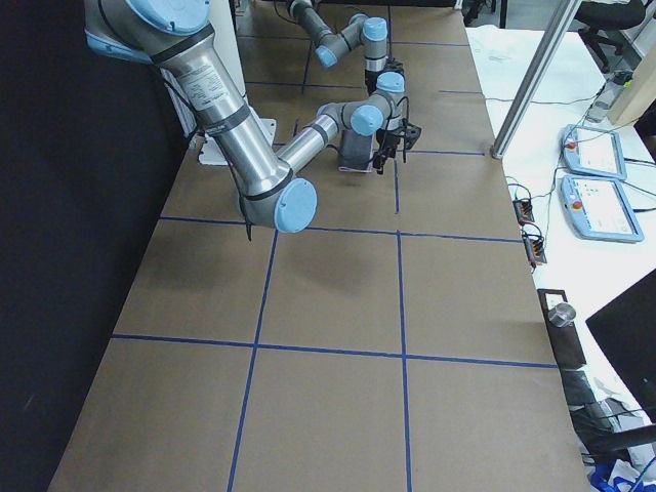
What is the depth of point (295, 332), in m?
1.041
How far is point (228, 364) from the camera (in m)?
0.993
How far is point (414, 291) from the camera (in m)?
1.112
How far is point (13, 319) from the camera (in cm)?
80.5
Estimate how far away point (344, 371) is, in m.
0.983
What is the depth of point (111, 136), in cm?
109.5
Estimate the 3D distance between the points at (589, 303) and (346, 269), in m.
0.784
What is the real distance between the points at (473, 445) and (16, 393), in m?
1.037
